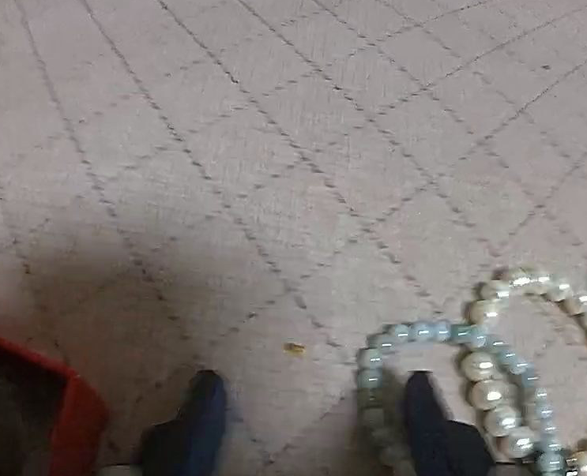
**Compute the depth of the spot at pixel (264,35) in camera coordinates. Answer in centimeters.**
21.3 cm

**What's the distance to the spot at pixel (297,387) from the camera position, in centimeters?**
12.9 cm

**Is the camera more than 30 cm away from the spot at pixel (169,200)?**
No

**Tell me the distance from the viewpoint to the spot at pixel (513,87). Answer in centimeters.**
21.0 cm

**The spot at pixel (16,13) — depth, in centimeters?**
22.0 cm

**Which one is closer up, the spot at pixel (232,19) or the spot at pixel (218,223)?**
The spot at pixel (218,223)

